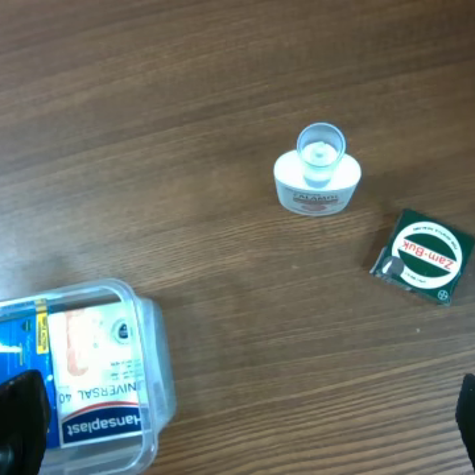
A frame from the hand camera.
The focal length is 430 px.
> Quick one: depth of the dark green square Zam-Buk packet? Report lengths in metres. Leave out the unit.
0.356
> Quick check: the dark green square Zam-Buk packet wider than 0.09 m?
nope
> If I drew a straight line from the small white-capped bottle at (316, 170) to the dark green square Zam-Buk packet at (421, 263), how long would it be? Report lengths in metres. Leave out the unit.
0.137
